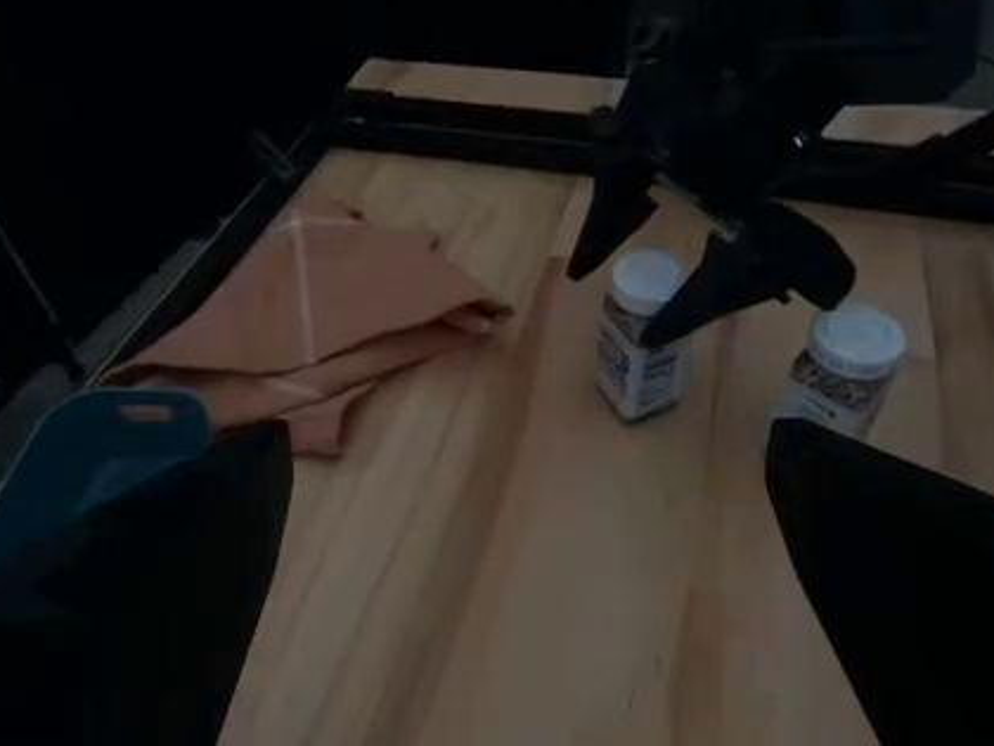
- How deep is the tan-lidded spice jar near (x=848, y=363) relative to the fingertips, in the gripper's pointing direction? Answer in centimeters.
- Roughly 25.4 centimeters.
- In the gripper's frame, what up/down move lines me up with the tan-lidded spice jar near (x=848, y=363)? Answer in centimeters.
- Go 9.1 centimeters down.
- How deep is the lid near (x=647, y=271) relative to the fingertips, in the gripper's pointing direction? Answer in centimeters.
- Roughly 32.2 centimeters.
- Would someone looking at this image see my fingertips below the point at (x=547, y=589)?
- No.
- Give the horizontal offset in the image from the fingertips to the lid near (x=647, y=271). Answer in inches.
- 3.6 inches to the right, approximately.
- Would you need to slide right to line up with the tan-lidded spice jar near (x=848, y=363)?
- Yes.
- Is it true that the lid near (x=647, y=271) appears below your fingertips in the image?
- No.
